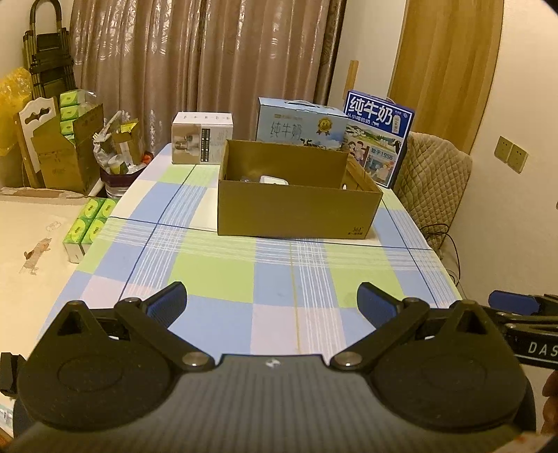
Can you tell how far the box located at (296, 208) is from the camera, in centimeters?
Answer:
50.4 cm
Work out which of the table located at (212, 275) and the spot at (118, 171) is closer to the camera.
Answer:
the table located at (212, 275)
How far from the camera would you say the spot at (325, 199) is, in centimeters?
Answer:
49.5 cm
